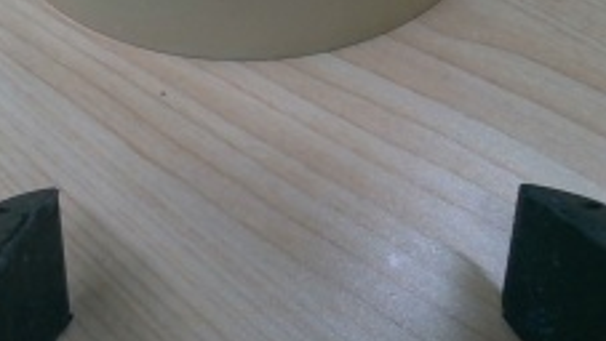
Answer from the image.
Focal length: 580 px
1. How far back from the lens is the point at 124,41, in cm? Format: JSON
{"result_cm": 12.8}
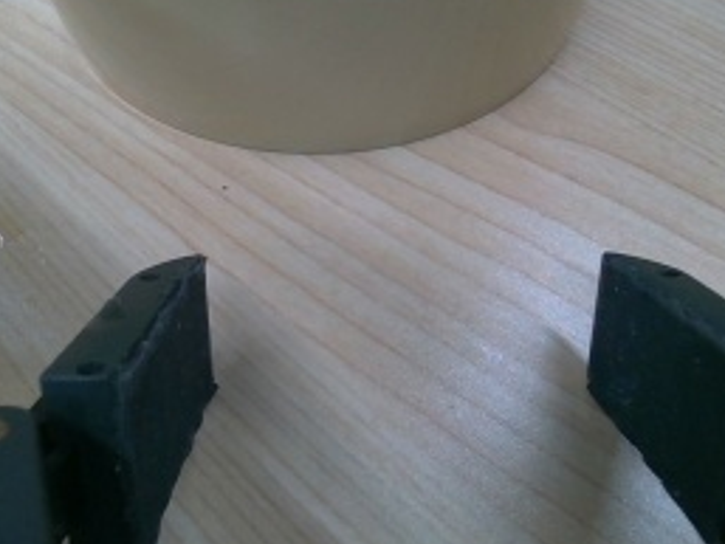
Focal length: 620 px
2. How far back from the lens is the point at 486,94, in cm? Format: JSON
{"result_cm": 12.9}
